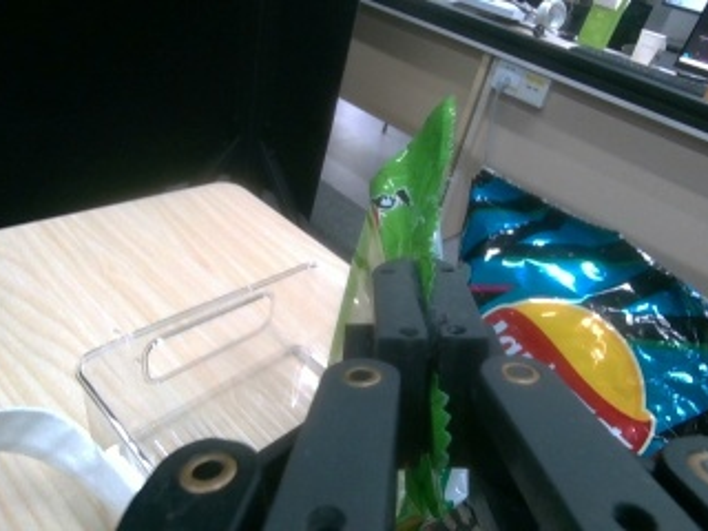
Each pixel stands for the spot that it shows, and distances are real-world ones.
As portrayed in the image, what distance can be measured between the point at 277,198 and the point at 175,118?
1.145ft

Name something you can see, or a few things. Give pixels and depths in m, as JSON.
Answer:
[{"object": "green seaweed packet", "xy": [403, 209], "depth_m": 0.132}, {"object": "blue chip bag", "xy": [585, 332], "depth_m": 0.145}]

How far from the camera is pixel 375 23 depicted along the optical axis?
1588 millimetres

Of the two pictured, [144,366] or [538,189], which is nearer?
[144,366]

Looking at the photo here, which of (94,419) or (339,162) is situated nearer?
(94,419)

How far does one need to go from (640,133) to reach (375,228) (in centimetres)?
131.9

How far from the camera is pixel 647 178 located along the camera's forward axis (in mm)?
1218

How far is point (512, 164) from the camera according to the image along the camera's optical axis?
4.767ft

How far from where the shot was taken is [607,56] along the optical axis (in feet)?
4.42

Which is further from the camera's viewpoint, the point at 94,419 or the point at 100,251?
the point at 100,251

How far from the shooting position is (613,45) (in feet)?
5.10

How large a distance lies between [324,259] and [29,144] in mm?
960

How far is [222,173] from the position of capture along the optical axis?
4.762 feet

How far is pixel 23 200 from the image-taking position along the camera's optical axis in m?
1.13

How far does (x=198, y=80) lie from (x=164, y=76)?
0.285 ft

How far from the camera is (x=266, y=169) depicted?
1433 millimetres

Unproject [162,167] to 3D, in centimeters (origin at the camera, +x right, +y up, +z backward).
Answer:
(-51.9, 26.8, -132.0)

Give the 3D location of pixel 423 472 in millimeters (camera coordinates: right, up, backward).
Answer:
(12, -35, -80)
